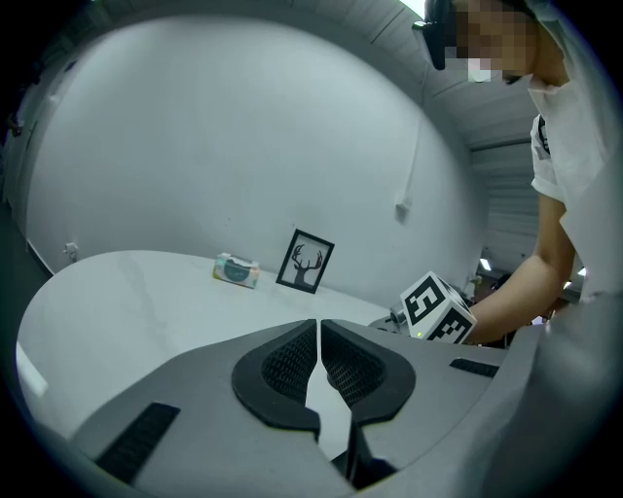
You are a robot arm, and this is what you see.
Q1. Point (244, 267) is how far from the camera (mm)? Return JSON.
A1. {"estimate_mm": 365}

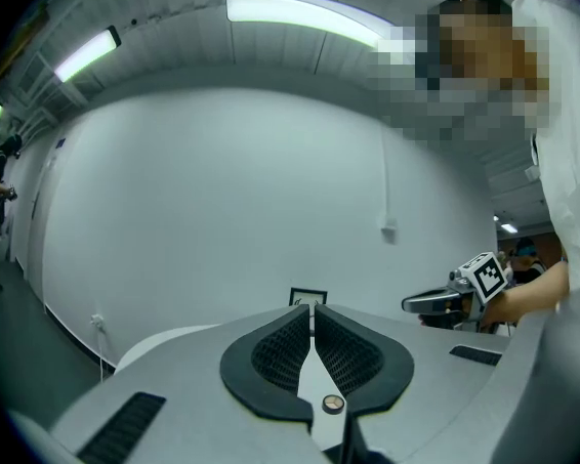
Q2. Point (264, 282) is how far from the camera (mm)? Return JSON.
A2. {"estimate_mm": 735}

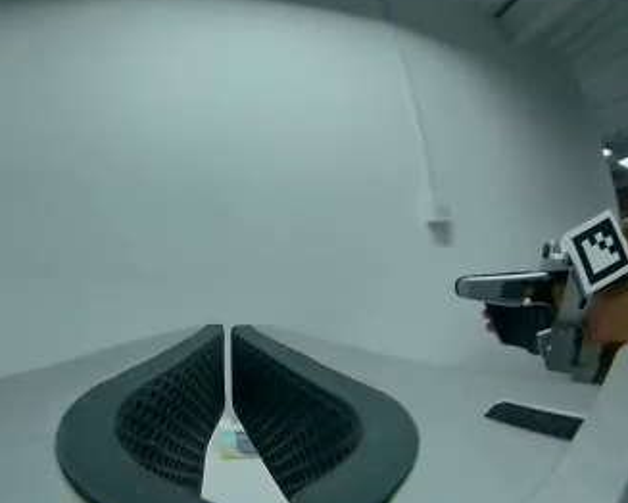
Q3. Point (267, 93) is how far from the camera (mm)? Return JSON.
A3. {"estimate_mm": 859}

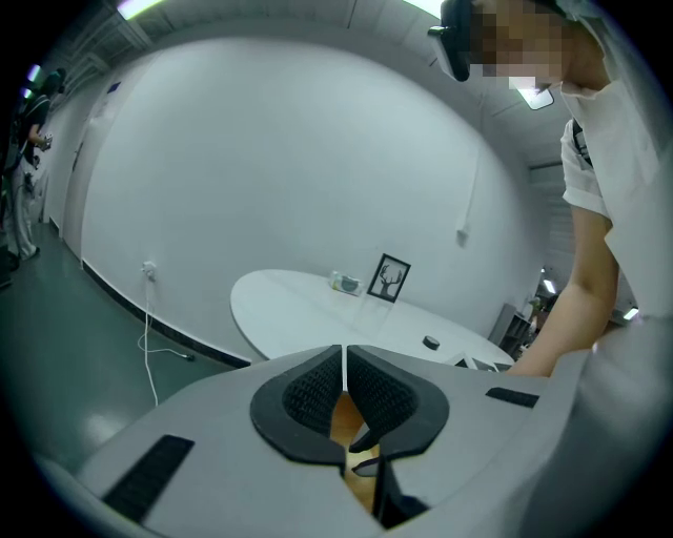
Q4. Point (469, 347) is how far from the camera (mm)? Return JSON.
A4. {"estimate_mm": 468}

